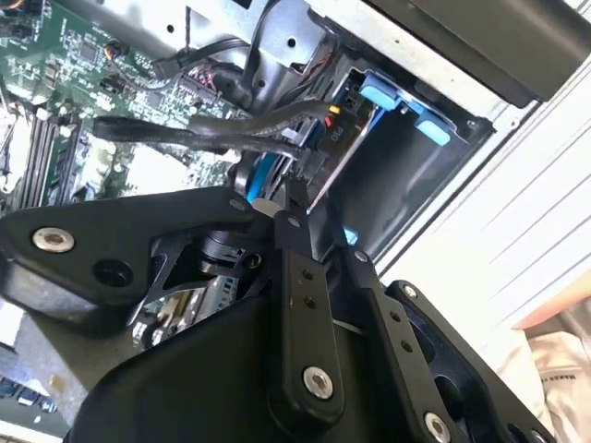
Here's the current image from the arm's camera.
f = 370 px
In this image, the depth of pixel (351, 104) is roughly 17 cm.
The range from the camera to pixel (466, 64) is 14 cm.
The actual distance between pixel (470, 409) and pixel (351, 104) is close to 13 cm.
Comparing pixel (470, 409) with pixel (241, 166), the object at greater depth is pixel (241, 166).
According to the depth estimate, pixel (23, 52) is 29 cm from the camera.
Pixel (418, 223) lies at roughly 18 cm from the camera.
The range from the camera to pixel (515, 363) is 57 cm.
